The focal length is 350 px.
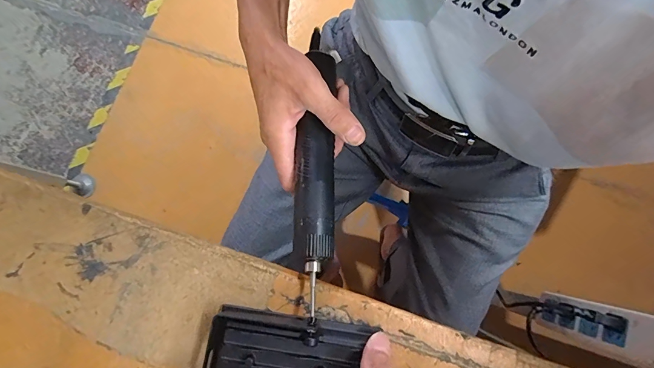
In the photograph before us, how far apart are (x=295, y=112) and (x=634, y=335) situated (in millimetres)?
467

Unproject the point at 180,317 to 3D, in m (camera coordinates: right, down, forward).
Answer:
(-0.118, 0.107, 0.280)

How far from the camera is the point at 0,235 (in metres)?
0.291

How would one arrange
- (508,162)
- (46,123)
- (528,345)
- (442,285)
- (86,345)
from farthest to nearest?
(46,123)
(528,345)
(442,285)
(508,162)
(86,345)

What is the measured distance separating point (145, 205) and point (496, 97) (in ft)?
3.509

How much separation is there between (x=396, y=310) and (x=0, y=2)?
1.642 m

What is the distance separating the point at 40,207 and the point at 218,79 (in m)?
0.963

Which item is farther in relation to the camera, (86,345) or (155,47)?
(155,47)

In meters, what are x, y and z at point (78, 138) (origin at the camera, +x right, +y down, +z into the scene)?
(-0.815, -0.148, 1.142)

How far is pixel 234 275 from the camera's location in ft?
0.941

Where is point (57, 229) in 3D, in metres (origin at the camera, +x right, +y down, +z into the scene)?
(-0.228, 0.039, 0.294)

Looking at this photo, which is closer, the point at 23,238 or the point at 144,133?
the point at 23,238

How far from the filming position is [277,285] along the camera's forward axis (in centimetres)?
28.6

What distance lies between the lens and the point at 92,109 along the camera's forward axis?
1144 mm

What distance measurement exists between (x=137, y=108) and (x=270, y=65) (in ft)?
3.472

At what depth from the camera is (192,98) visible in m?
1.180

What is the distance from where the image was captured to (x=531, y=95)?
0.291 metres

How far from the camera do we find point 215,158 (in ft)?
3.788

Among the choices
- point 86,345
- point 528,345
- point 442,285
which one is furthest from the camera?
point 528,345

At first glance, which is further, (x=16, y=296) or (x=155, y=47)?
(x=155, y=47)

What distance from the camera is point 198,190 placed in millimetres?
1122

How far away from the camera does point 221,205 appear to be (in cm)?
109.4

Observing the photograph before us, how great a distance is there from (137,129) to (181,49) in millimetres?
307
